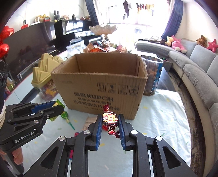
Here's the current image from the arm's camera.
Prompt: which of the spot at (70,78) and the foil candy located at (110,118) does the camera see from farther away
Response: spot at (70,78)

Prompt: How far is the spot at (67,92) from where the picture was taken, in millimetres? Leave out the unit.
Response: 208

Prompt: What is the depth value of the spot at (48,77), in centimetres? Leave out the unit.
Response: 26.9

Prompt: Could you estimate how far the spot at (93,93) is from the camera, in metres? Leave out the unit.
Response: 0.185

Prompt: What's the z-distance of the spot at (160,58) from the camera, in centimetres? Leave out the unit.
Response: 135.4

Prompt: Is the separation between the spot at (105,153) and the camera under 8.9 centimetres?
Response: no

